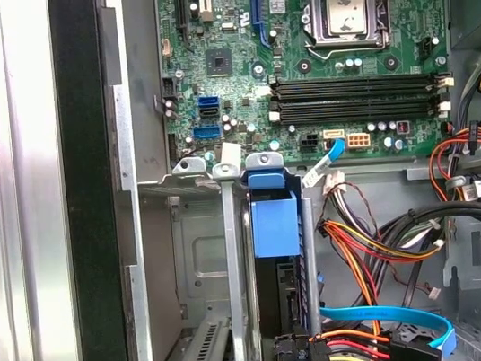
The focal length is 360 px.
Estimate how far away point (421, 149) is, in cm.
31.1
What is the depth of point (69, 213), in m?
0.145
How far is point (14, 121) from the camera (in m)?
0.311
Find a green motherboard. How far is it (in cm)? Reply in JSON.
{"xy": [231, 51], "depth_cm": 30.0}
